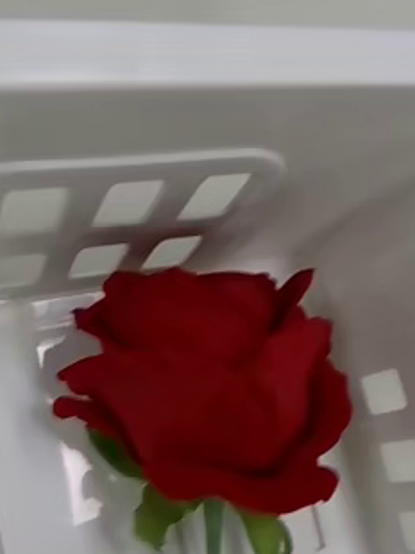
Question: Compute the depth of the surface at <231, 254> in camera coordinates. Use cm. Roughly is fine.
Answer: 25cm

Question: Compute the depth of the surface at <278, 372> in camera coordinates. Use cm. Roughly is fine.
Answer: 18cm

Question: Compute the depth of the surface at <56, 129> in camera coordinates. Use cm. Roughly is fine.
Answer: 14cm

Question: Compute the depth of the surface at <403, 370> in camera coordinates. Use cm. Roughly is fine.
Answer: 23cm

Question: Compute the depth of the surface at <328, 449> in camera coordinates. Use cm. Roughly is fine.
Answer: 19cm

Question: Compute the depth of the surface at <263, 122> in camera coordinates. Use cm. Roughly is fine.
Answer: 16cm

